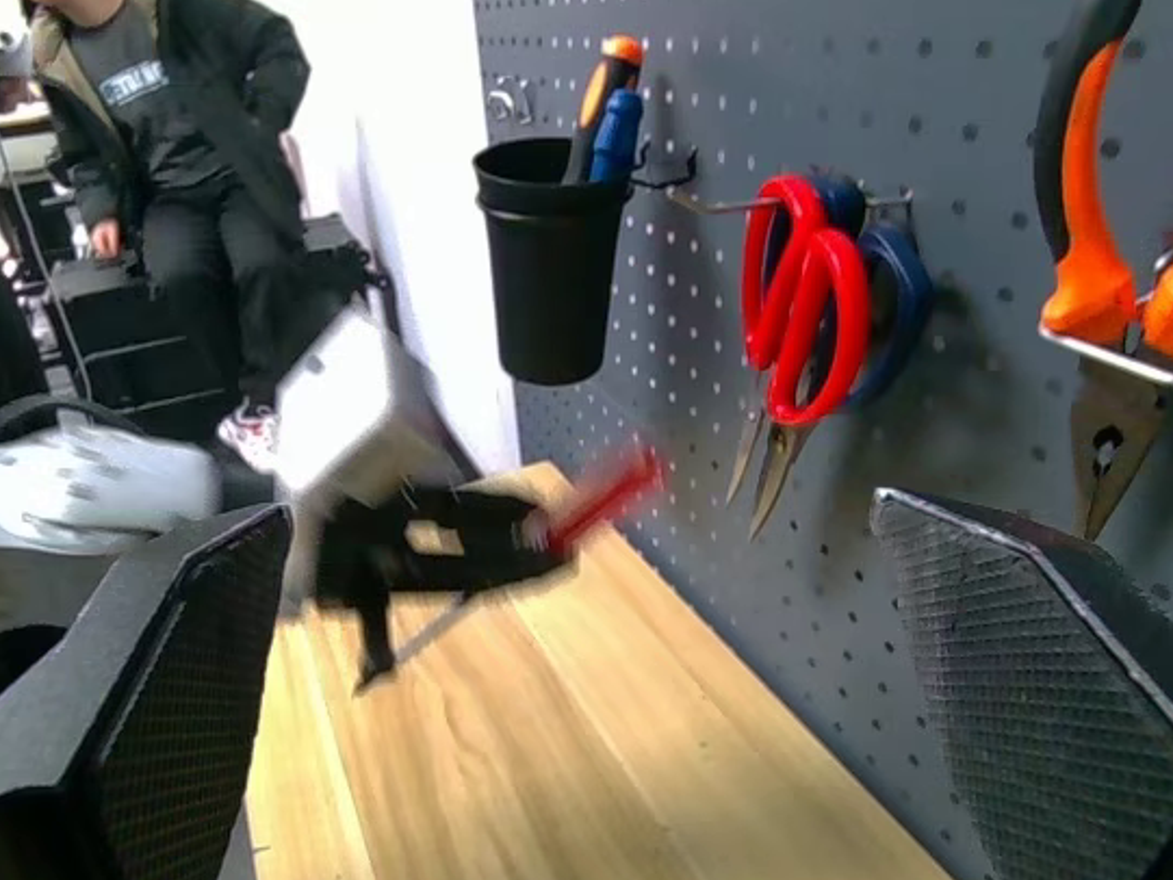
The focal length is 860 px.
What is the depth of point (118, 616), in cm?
7.1
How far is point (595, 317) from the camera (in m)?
0.47
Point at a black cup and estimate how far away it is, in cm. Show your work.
Pixel: (551, 230)
Opposite edges: (494, 268), (614, 253)
Apparent size = √((614 − 494)² + (268 − 253)²) = 121 px
Physical size ≈ 6.6 cm
Depth = focal length × physical size ÷ apparent size = 860 × 6.6 ÷ 121 = 46.9 cm
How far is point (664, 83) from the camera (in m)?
0.44
